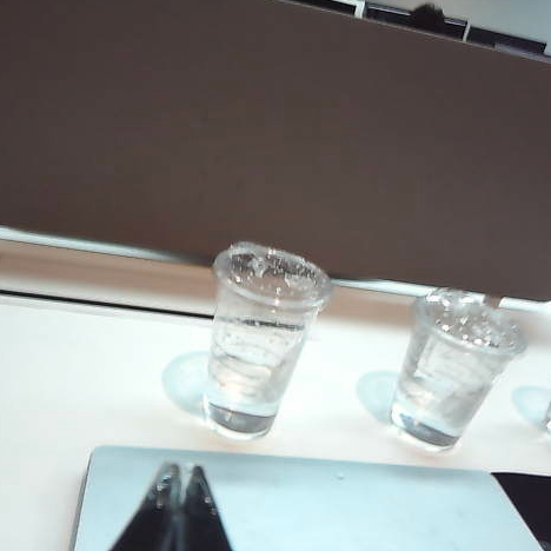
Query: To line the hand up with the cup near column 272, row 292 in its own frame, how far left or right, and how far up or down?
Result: 3.3cm to the right; 12.8cm down
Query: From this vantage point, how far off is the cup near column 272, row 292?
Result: 39.8cm
